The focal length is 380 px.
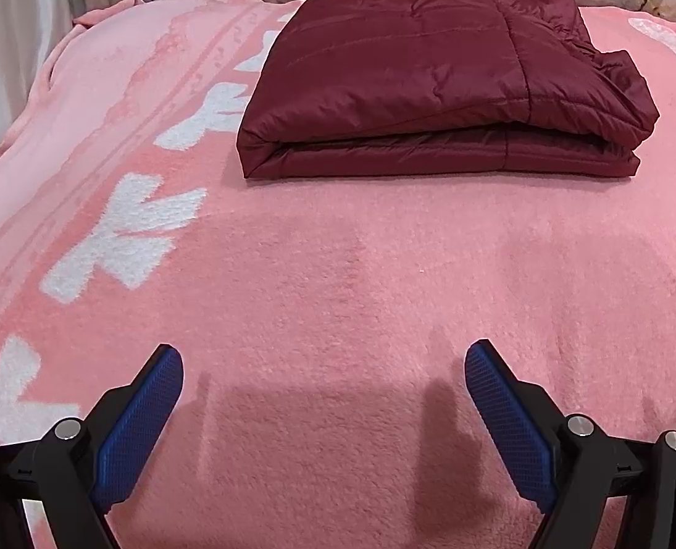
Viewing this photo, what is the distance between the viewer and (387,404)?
137 mm

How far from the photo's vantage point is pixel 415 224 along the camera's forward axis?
0.628ft

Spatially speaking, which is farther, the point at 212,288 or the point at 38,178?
the point at 38,178

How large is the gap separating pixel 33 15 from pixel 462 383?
2.406 ft

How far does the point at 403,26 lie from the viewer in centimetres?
21.9

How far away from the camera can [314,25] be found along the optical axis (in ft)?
0.82

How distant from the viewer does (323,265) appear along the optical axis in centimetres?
18.3

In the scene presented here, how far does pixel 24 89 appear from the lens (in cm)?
39.6

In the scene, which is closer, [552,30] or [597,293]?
[597,293]

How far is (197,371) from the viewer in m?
0.15

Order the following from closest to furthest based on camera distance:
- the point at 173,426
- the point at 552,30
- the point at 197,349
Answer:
the point at 173,426 → the point at 197,349 → the point at 552,30

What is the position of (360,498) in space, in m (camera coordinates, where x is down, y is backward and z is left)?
(0.078, -0.116, -0.008)

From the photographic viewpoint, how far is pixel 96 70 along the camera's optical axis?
1.248ft

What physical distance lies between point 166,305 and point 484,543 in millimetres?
174

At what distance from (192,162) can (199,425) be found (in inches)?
7.68

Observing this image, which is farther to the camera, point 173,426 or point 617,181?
point 617,181

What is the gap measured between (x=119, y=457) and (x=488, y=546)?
114 mm

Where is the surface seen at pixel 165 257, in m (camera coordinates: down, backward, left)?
(-0.008, -0.201, 0.097)

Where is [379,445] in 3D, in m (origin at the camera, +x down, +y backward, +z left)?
(0.062, -0.128, -0.015)

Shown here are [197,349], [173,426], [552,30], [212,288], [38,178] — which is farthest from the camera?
[38,178]

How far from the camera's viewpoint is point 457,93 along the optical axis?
6.77 inches

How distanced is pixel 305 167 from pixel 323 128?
0.096 ft

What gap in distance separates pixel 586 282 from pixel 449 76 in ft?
0.41
